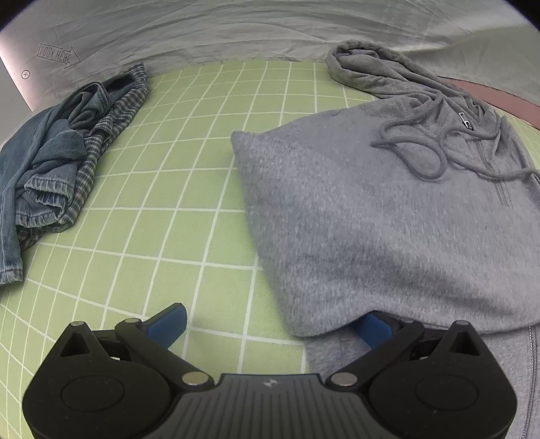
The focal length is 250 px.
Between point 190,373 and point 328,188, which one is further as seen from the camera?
point 328,188

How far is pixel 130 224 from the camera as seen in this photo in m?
0.202

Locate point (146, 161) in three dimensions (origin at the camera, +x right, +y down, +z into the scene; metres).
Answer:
(-0.134, -0.092, 0.240)

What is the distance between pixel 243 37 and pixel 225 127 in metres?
0.233

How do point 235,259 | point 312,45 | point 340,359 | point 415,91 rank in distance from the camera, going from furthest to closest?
point 312,45 > point 415,91 > point 235,259 > point 340,359

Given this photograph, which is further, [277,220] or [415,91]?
[415,91]

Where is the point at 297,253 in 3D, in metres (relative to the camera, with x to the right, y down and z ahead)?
(0.016, 0.004, 0.144)

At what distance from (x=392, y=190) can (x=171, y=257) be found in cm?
17.8

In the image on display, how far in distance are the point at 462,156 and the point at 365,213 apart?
15.9 centimetres

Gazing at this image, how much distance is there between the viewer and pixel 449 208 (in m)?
0.163

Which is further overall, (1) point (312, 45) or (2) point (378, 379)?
(1) point (312, 45)

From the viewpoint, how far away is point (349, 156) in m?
0.205

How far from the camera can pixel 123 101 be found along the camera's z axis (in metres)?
0.276

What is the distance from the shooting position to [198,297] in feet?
0.544

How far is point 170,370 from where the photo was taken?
0.206 feet

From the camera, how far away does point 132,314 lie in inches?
6.41

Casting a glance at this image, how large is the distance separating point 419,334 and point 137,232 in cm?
21.2

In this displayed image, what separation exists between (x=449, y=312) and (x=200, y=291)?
0.166 meters

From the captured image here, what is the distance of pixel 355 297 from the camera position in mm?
131

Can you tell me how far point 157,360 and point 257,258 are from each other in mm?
115

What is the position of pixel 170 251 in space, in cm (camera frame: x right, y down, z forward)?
(-7.6, 0.4, 18.5)

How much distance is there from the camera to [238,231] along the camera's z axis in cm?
18.7

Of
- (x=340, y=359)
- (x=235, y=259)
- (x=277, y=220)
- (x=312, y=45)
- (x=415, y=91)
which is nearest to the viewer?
(x=340, y=359)
